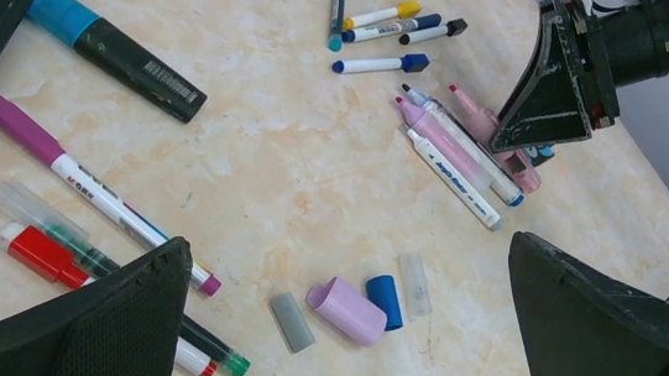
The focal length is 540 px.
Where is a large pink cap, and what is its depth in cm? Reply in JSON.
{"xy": [339, 303], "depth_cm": 29.3}
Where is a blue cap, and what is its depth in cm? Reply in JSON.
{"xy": [55, 12], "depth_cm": 28.8}
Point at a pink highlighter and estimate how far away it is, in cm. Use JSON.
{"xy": [477, 118], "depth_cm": 47.2}
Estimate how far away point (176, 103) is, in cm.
30.7
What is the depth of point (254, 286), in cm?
29.0
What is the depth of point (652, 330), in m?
0.081
